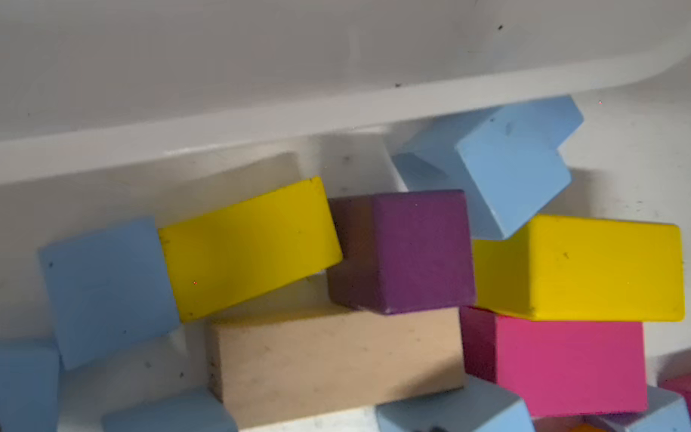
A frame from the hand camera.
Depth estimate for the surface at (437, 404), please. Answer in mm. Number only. 166
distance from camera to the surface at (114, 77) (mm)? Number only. 130
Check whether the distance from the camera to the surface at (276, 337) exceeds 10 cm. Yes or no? Yes
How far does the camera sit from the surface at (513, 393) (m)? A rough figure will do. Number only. 0.16
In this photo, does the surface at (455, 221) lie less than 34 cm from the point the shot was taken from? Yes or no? Yes
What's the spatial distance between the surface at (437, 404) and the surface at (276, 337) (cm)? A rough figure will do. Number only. 5
